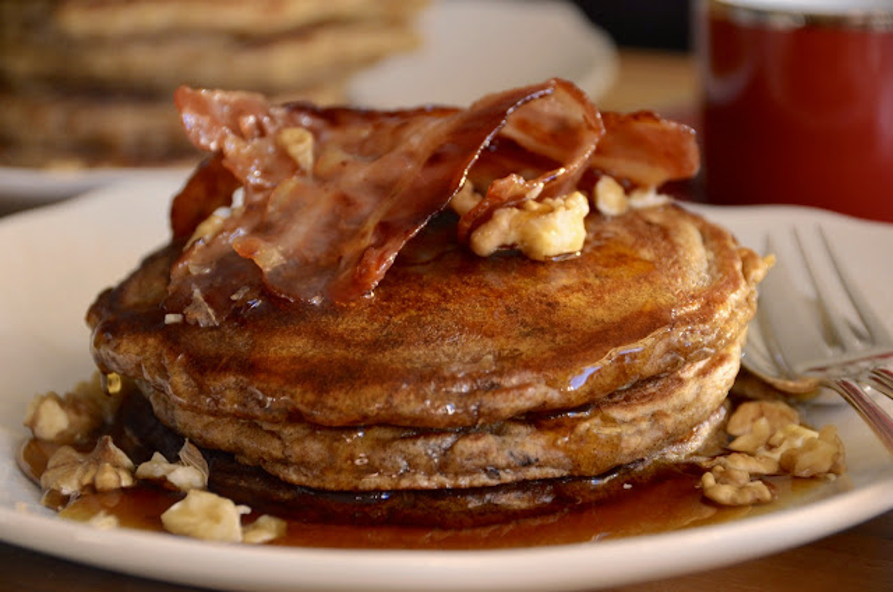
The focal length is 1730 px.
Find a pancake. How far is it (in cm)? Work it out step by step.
Pixel: (422, 309)
Endpoints: (87, 320), (751, 298)
Apparent span = √((751 - 87)² + (320 - 298)²) = 664 px
Real span ≈ 11.6 cm
Distance from the camera = focal length × real span / apparent span = 1730 × 11.6 / 664 = 30.2 cm
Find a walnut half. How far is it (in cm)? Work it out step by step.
Pixel: (85, 472)
Endpoints: (41, 483), (130, 461)
Apparent span = √((130 - 41)² + (483 - 461)²) = 92 px
Real span ≈ 1.6 cm
Distance from the camera = focal length × real span / apparent span = 1730 × 1.6 / 92 = 30.1 cm
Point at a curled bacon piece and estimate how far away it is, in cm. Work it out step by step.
Pixel: (381, 180)
Endpoints: (172, 222), (691, 130)
Apparent span = √((691 - 172)² + (222 - 130)²) = 527 px
Real span ≈ 9.8 cm
Distance from the camera = focal length × real span / apparent span = 1730 × 9.8 / 527 = 32.2 cm
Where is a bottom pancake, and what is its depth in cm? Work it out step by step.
Pixel: (406, 501)
Endpoints: (117, 443), (699, 472)
Apparent span = √((699 - 117)² + (472 - 443)²) = 583 px
Real span ≈ 9.9 cm
Distance from the camera = focal length × real span / apparent span = 1730 × 9.9 / 583 = 29.4 cm
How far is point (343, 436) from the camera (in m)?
0.29
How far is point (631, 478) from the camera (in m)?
0.30
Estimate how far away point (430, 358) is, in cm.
28.5
